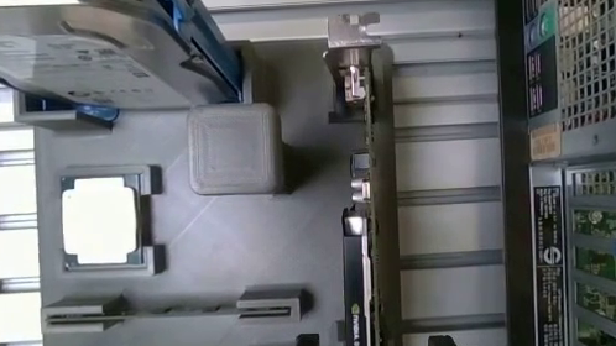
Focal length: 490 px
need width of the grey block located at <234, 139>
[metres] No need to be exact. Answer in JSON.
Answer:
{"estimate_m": 0.03}
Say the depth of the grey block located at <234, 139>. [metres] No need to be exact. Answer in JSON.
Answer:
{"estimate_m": 0.15}
